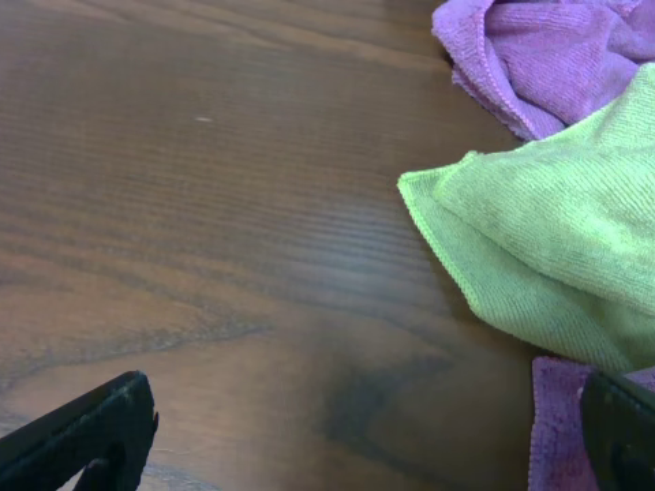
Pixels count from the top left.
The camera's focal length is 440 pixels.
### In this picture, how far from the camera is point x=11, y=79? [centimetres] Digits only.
26.0

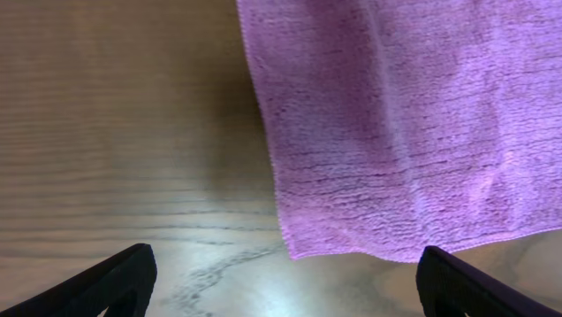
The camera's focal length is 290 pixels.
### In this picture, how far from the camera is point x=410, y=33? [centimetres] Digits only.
17.4

